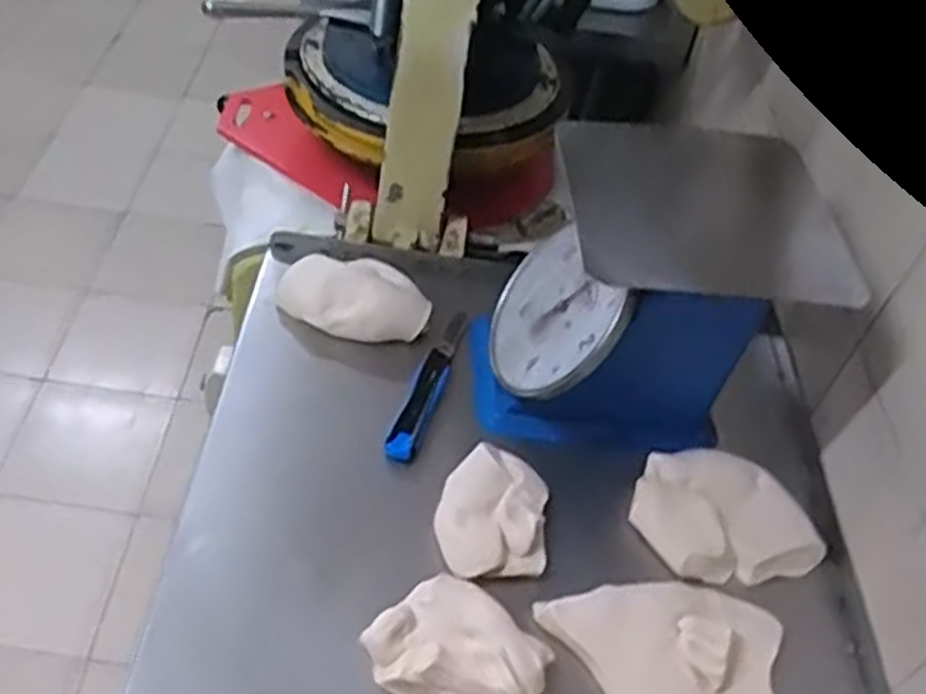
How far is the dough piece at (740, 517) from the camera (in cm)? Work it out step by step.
Edge pixels: (631, 499), (827, 546)
True size parallel to the image plane ~ 18.9 cm
Size in the image = sqrt((827 - 631)**2 + (546 - 499)**2) = 202 px
Focal length ~ 910 px
Distance = focal length * true size / size in the image = 910 * 18.9 / 202 = 85.1 cm
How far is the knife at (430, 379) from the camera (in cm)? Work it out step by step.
Edge pixels: (459, 312), (394, 463)
True size parallel to the image plane ~ 17.2 cm
Size in the image = sqrt((459 - 394)**2 + (463 - 312)**2) = 164 px
Distance = focal length * true size / size in the image = 910 * 17.2 / 164 = 95.4 cm
